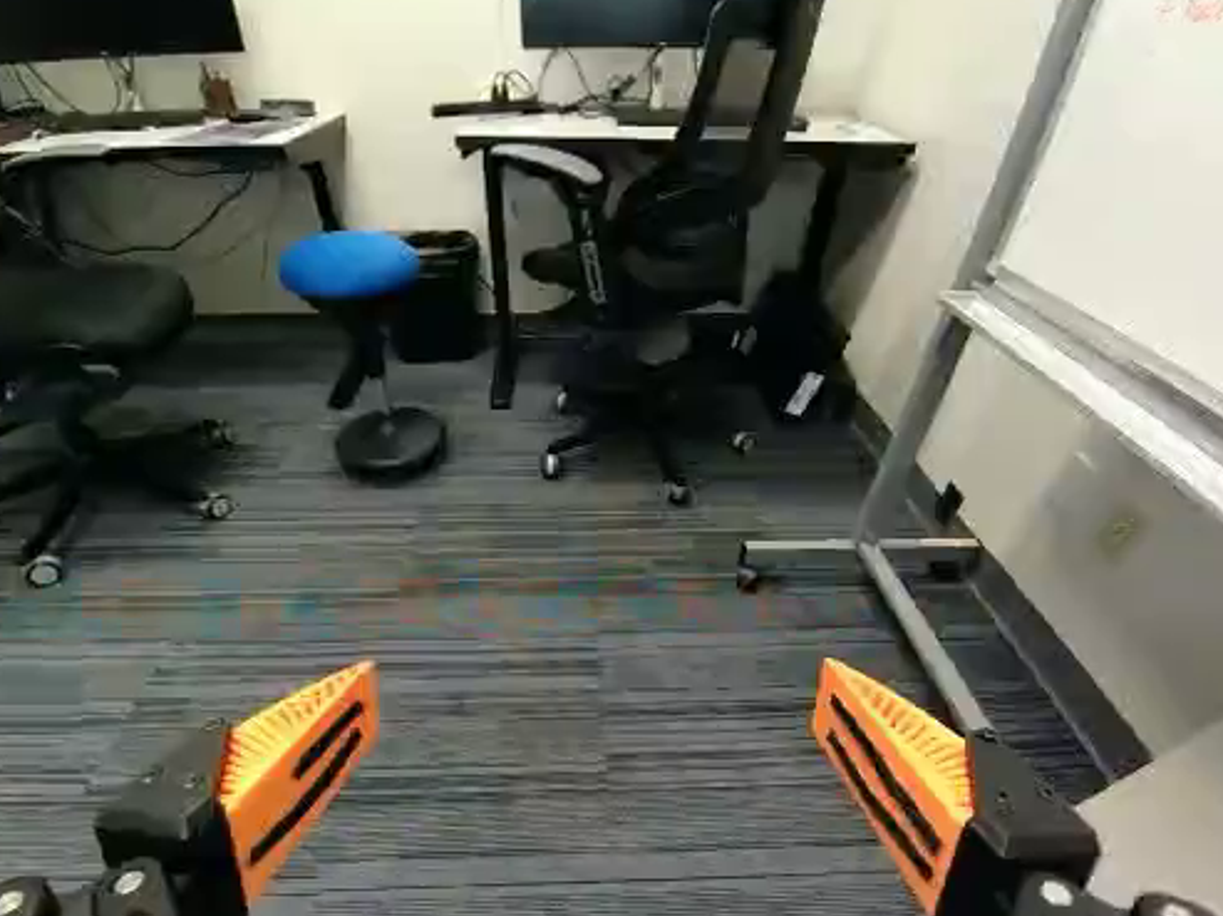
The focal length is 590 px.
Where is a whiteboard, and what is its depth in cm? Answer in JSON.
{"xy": [1184, 219], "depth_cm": 62.3}
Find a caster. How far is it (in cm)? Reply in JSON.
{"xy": [43, 569], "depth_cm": 133.6}
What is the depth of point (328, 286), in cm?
128.4
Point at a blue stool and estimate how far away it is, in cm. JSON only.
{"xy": [351, 276], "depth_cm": 128.9}
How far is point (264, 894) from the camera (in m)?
0.883
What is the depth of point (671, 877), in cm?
91.1
